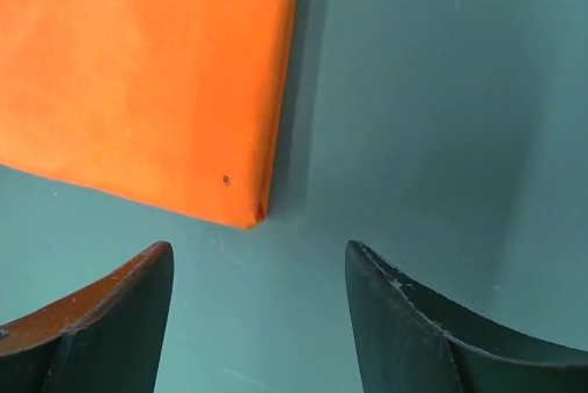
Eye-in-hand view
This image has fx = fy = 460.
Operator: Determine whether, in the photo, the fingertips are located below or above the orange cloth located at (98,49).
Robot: Below.
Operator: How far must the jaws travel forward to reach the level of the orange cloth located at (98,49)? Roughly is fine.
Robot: Approx. 8 centimeters.
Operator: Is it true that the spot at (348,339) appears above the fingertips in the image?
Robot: Nope.
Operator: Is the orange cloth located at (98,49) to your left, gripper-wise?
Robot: Yep
